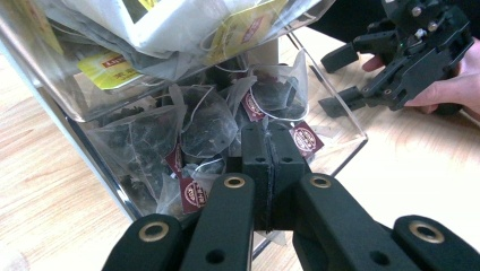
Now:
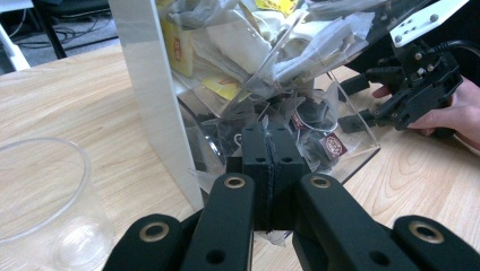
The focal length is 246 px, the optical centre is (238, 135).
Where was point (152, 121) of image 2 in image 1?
hidden
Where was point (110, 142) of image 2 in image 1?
[40, 148]
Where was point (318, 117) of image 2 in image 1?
[281, 103]
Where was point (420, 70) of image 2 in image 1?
[419, 32]
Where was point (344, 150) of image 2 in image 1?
[320, 145]
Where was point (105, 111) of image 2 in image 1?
[39, 109]
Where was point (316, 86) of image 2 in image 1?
[281, 60]
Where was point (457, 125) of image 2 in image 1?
[467, 100]
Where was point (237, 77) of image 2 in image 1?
[117, 50]
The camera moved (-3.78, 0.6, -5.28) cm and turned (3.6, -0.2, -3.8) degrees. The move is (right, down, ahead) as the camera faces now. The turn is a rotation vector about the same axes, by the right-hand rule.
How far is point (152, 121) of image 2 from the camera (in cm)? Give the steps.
Same point in image 1: hidden, so can't triangulate
Depth ≈ 22.3 cm
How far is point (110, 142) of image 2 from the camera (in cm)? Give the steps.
Same point in image 1: (40, 148)
Lens distortion: small
Without the rotation = (40, 148) rotated by (-3.6, 0.2, 3.8) degrees = (40, 150)
Shift in x = 40 − 110 = -70 px
Pixels from centre = 40 − 238 = -198 px
Depth = (focal length × move right − pixels from centre × move ahead) ÷ shift = (246 × (-3.78) − (-198) × (-5.28)) ÷ (-70) = (-929.88 − 1045.44) ÷ (-70) = -1975.32 ÷ (-70) = 28.2 cm
